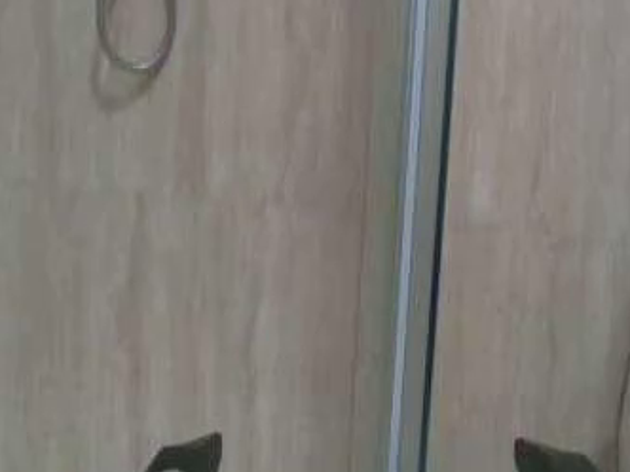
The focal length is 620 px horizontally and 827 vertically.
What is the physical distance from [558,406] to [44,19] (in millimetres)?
982

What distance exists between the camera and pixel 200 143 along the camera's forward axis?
1.023 meters

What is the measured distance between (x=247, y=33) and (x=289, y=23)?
0.069 m

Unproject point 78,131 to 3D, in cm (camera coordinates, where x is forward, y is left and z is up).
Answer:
(103.0, 38.6, 12.9)

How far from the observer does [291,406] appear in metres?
1.045

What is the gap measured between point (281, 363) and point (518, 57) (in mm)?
546

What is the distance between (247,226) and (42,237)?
344mm

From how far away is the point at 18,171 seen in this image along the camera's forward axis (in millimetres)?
1038

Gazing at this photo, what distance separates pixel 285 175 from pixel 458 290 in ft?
1.060

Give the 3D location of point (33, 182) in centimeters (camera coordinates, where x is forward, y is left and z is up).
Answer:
(103.9, 46.4, 6.6)

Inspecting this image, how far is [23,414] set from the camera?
3.507 feet

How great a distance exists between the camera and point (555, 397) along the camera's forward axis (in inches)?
40.44

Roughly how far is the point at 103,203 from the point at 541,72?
0.741m

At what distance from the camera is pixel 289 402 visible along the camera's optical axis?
1045mm

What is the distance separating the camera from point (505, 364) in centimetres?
102.8

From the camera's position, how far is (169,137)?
3.361ft

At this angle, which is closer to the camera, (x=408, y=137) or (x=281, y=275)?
(x=408, y=137)

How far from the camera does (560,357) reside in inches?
40.23

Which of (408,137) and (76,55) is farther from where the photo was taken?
(76,55)

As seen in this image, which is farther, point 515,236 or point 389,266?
point 515,236

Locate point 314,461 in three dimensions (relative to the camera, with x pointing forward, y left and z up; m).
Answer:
(1.050, -0.001, -0.290)
